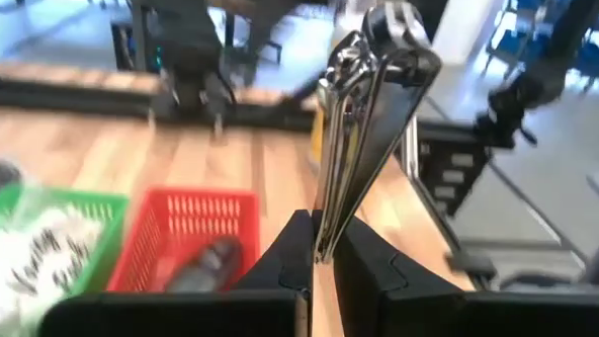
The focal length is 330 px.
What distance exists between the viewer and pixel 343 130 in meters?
0.077

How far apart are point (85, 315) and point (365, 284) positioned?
4.9 centimetres

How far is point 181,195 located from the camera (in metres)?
0.342

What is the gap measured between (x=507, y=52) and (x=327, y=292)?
13.785ft

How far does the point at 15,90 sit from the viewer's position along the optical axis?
524 mm

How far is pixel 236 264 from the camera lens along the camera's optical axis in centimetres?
30.6

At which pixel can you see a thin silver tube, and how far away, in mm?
[360, 124], 74 mm

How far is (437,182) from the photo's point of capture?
677 millimetres

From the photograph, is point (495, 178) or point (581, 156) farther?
point (581, 156)

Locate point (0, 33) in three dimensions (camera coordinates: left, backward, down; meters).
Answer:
(2.506, -2.700, -1.128)

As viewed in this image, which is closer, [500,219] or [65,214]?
[65,214]

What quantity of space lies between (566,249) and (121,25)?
9.385 ft

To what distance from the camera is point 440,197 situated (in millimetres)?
699

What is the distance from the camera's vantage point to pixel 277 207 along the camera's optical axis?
42.7cm

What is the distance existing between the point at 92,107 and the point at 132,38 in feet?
6.104

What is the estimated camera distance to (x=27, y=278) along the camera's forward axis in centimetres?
21.3

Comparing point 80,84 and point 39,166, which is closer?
point 39,166

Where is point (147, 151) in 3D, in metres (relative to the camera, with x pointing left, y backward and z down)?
(0.224, -0.478, -0.025)
